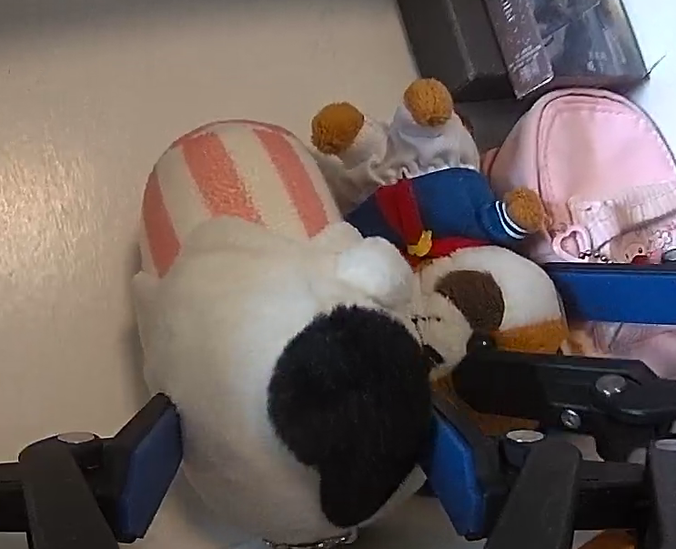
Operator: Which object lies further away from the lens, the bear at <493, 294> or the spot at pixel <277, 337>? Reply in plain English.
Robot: The farther one is the bear at <493, 294>.
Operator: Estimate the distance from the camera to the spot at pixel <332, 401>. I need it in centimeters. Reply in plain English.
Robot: Estimated at 11.9 cm.
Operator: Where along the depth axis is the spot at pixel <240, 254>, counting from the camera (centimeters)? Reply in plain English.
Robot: It's roughly 14.3 cm from the lens.
